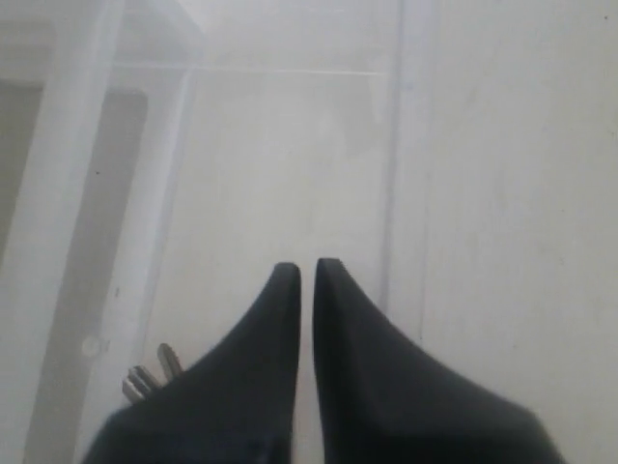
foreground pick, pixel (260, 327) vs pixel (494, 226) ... pixel (260, 327)
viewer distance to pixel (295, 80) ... 28 centimeters
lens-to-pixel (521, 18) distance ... 25 centimeters
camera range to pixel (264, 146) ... 28 centimeters
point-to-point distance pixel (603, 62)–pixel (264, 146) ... 18 centimeters
